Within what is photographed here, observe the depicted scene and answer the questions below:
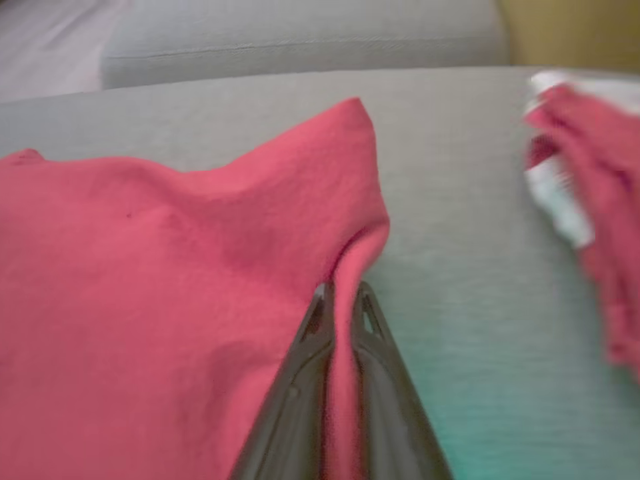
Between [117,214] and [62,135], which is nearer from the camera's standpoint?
[117,214]

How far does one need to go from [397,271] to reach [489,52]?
376 mm

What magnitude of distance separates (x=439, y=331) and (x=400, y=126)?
0.133 metres

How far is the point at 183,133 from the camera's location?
22.0 cm

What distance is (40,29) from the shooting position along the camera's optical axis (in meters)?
1.574

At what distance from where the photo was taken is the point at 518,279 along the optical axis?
131mm

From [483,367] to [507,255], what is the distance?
52 mm

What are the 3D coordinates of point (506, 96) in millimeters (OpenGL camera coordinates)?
(126, 97, -220)

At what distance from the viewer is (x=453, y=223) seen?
152mm

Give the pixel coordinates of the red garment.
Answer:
(133, 279)

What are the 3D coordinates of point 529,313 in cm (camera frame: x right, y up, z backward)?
(8.3, -2.9, -12.2)

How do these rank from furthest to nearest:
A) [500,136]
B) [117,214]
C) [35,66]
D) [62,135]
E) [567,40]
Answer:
[35,66]
[567,40]
[62,135]
[500,136]
[117,214]

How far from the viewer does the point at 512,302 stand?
125 millimetres

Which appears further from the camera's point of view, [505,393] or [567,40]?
[567,40]

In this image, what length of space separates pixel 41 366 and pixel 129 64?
0.441 metres

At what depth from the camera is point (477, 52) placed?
0.381m

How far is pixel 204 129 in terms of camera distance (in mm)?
221

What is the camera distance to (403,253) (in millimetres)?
144
